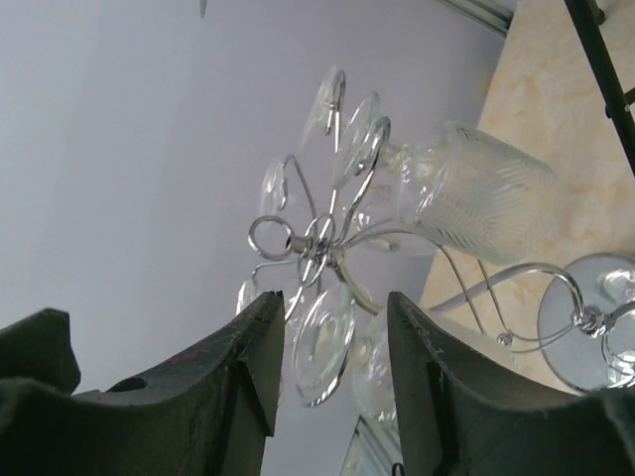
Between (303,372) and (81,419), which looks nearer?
(81,419)

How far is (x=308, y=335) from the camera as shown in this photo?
0.233 metres

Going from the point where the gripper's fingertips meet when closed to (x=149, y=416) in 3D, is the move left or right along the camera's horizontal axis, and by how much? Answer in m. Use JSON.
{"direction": "left", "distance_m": 0.023}

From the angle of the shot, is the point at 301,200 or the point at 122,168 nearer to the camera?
the point at 122,168

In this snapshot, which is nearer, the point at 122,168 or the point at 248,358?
the point at 248,358

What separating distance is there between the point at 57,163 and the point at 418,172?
570 millimetres

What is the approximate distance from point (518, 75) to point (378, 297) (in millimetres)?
434

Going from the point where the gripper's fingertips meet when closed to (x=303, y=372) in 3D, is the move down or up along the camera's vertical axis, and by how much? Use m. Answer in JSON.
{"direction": "down", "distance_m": 0.049}

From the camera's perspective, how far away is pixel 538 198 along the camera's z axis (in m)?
0.251

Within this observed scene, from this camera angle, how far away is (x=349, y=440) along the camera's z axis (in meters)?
0.824

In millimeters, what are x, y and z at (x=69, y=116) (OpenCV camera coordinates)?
(-341, -168, 612)

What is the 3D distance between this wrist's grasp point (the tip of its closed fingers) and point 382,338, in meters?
0.088

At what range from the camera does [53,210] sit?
0.626 m

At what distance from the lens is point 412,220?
24.0 cm

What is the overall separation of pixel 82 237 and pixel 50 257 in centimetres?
5.2

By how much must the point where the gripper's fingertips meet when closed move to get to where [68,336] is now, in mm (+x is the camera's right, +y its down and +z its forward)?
(-153, 37, 113)

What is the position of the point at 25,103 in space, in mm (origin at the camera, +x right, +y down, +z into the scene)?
(-391, -180, 596)

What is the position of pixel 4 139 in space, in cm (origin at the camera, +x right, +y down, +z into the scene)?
(-41.8, -13.2, 59.7)

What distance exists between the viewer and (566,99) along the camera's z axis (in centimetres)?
54.4

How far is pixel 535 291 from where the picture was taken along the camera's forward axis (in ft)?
1.678

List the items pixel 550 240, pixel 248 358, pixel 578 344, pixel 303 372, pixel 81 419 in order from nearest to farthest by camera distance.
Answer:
1. pixel 81 419
2. pixel 248 358
3. pixel 303 372
4. pixel 578 344
5. pixel 550 240

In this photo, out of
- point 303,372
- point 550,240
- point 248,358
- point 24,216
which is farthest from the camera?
point 24,216

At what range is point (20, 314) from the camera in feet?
2.096

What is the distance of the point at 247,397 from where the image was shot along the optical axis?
0.285 ft

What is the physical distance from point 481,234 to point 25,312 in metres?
0.660

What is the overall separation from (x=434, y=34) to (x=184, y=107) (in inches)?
17.17

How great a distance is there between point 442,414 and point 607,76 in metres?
0.345
